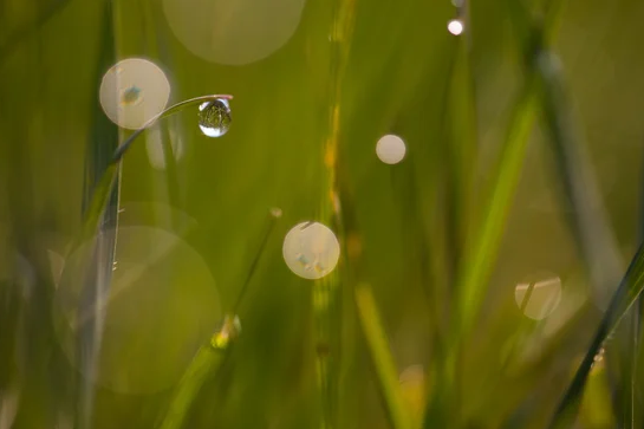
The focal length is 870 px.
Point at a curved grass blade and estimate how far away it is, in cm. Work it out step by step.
Position in the image: (495, 207)
Opposite edges: (460, 330), (533, 77)
Apparent size = √((533 - 460)² + (330 - 77)²) = 263 px
Actual size ≈ 2.9 cm
Depth = focal length × actual size / apparent size = 870 × 2.9 / 263 = 9.6 cm
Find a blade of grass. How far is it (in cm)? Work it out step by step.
Position in the image: (578, 182)
Opposite edges: (542, 57), (609, 296)
Apparent size = √((609 - 542)² + (296 - 57)²) = 248 px
Actual size ≈ 3.1 cm
Depth = focal length × actual size / apparent size = 870 × 3.1 / 248 = 10.9 cm
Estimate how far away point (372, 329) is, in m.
0.097
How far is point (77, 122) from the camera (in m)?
0.137
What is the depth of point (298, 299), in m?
0.111
